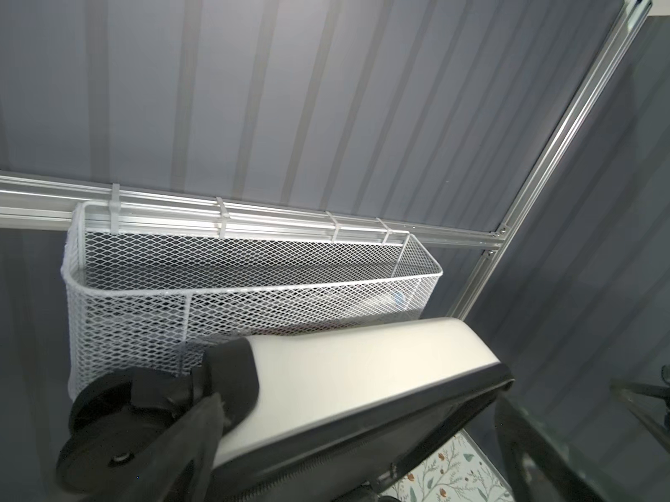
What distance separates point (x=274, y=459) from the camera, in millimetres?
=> 164 mm
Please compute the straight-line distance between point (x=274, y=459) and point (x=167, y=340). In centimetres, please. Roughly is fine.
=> 12 cm
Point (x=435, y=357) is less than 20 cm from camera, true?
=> no
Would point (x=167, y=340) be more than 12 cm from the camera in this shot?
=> yes
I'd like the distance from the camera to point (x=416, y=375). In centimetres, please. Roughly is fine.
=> 25 cm
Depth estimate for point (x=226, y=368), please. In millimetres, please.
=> 203 mm
